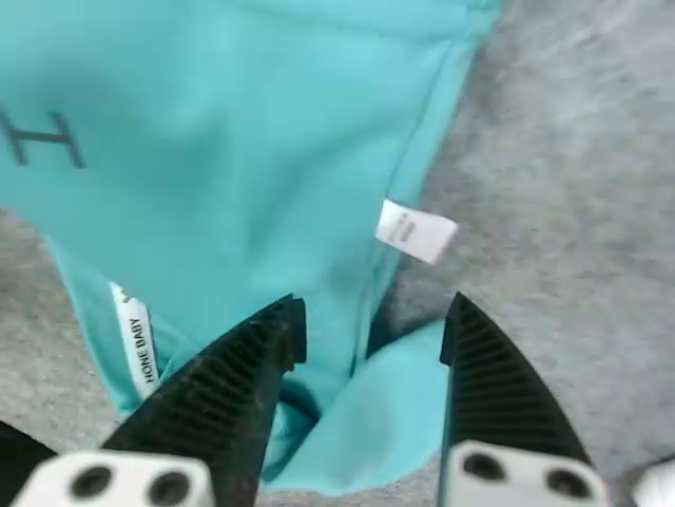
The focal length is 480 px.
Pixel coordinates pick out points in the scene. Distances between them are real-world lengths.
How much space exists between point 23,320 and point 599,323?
219 millimetres

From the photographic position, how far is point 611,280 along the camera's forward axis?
6.25 inches

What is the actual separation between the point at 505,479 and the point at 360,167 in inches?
3.56

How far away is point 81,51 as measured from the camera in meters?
0.127

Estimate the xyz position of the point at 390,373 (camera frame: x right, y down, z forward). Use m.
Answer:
(0.023, 0.048, 0.183)

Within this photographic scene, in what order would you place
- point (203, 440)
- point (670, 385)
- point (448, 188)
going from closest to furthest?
point (203, 440)
point (448, 188)
point (670, 385)

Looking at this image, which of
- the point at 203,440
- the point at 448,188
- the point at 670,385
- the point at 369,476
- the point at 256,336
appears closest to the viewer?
the point at 203,440

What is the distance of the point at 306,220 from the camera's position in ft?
0.496

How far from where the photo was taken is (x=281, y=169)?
142mm

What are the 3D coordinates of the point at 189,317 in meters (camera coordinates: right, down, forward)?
(-0.054, 0.027, 0.182)

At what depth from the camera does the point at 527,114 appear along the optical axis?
0.131m

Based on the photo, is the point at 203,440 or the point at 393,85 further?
the point at 393,85

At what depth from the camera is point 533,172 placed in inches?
5.51

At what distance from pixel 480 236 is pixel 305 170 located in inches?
2.35

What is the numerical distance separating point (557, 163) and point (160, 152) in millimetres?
116

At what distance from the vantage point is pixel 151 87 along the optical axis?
5.22 inches

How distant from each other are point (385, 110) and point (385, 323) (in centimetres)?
8.2

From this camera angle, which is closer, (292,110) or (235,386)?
(235,386)

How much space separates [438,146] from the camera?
13.6 centimetres

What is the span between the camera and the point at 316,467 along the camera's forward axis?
208 mm

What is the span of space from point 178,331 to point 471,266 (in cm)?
11.3

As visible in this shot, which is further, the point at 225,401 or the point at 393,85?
the point at 393,85

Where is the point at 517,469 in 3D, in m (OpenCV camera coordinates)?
(0.029, 0.035, 0.075)
